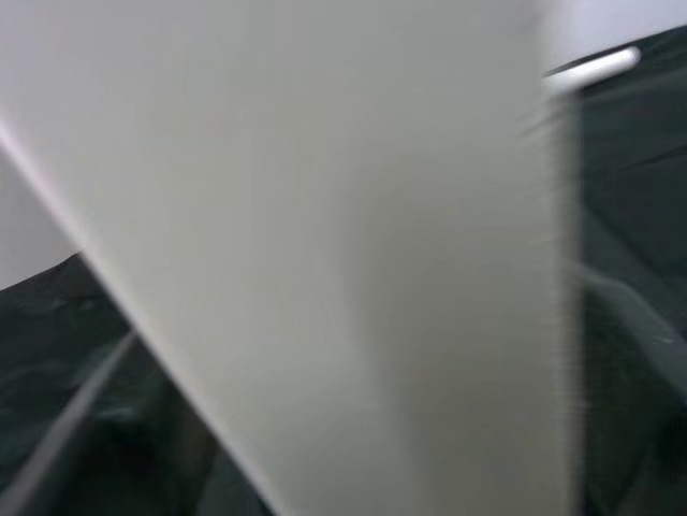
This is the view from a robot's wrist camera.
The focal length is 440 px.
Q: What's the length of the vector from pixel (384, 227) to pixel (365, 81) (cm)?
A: 1.8
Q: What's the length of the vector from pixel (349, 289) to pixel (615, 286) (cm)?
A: 3.9
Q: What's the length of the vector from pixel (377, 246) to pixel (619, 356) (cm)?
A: 3.9
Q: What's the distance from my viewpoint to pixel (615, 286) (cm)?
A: 6.3
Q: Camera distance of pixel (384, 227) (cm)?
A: 5.8
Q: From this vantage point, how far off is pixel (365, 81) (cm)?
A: 5.2
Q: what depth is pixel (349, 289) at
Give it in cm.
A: 6.0
